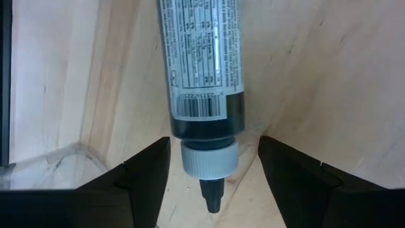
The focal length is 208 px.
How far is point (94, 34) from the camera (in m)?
0.124
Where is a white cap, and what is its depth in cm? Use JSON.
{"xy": [209, 159], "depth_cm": 9.0}
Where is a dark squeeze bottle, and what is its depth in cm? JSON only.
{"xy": [199, 63], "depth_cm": 7.6}
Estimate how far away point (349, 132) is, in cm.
9.6
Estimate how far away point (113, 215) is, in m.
0.048
